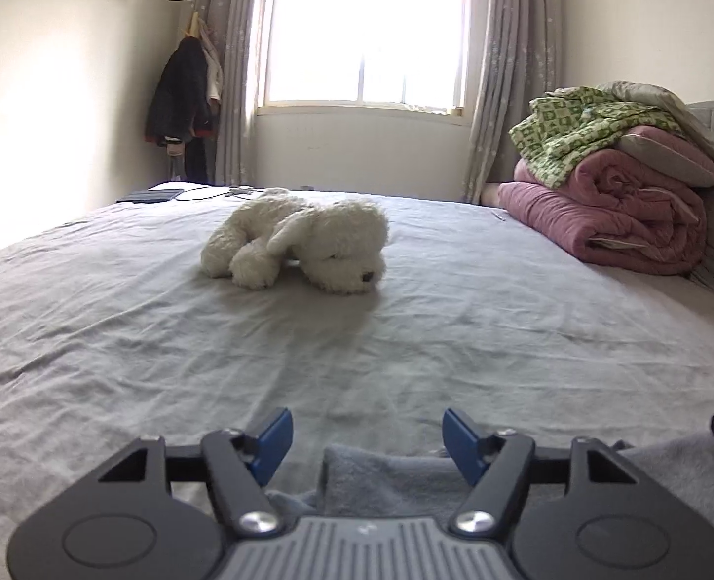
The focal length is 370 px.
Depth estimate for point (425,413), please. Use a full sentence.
Seen from the camera, point (425,413) lies at a depth of 10.2 inches.
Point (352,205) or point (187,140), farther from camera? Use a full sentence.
Given point (352,205) and point (187,140), the farther one from the lens is point (187,140).
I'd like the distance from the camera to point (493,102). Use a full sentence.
The depth of point (493,102) is 76.3 inches.
